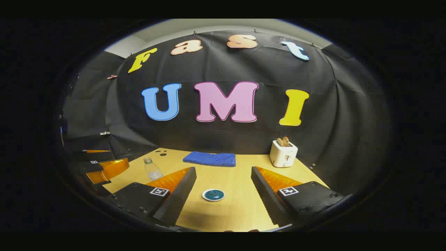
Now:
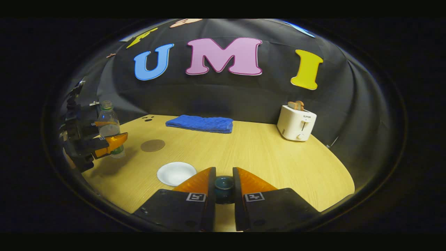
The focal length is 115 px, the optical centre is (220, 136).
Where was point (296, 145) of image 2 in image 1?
[284, 170]
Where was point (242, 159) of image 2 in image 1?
[246, 188]
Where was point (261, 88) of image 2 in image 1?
[256, 129]
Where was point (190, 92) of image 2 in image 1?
[198, 133]
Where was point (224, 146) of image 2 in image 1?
[233, 180]
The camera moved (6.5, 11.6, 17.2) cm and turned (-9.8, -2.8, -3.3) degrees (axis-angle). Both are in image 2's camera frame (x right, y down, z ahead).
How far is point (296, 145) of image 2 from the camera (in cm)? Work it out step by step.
In image 1: (284, 170)
Lens distortion: too large to triangulate
Depth by eye ≈ 40.7 cm
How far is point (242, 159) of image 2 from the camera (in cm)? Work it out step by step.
In image 1: (246, 188)
Lens distortion: too large to triangulate
Depth by eye ≈ 32.9 cm
